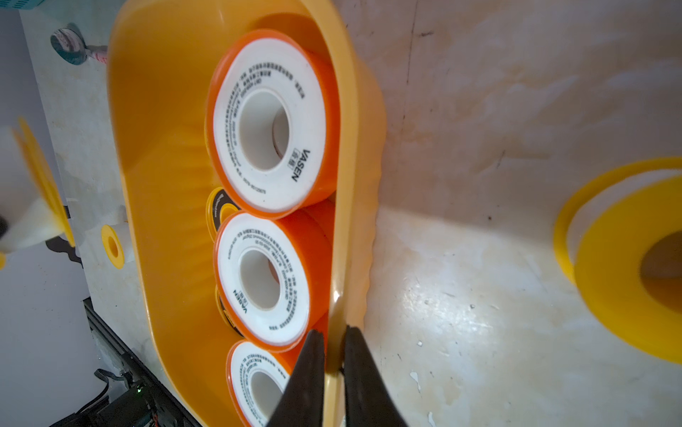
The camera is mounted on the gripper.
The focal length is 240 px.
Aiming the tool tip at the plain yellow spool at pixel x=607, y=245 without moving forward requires 0.087 meters right and 0.043 meters up.
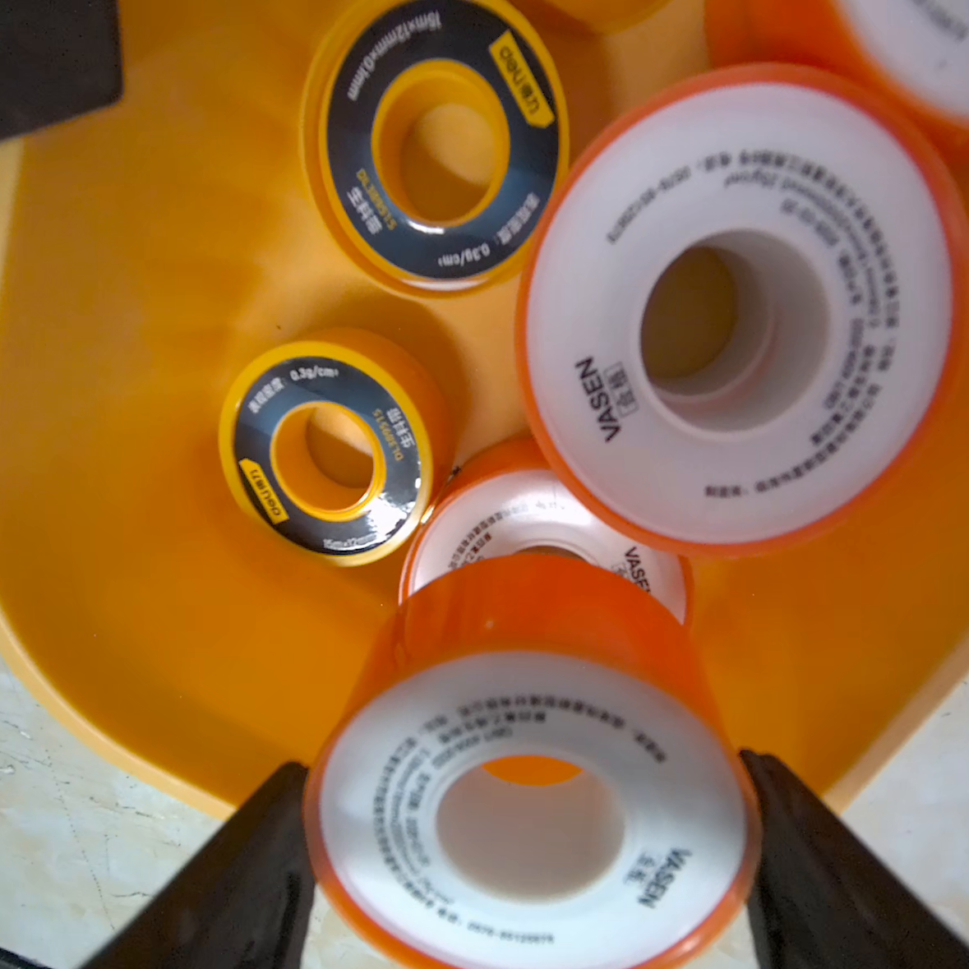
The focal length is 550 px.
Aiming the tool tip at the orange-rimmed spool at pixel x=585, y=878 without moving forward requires 0.008 meters right and 0.000 meters down.
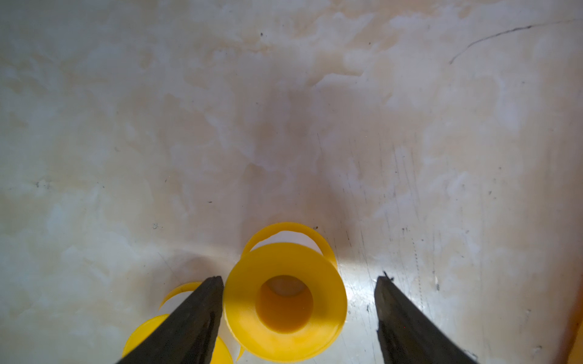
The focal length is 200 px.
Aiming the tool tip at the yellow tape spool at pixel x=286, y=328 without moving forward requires 0.003 meters left and 0.015 meters down.
